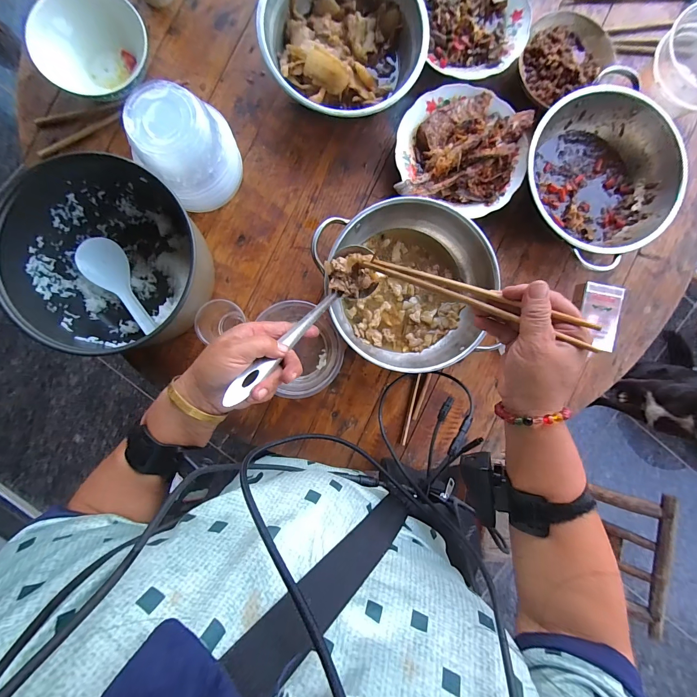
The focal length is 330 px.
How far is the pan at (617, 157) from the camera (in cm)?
51.6
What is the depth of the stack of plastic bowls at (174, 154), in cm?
46.4
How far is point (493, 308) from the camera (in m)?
0.315
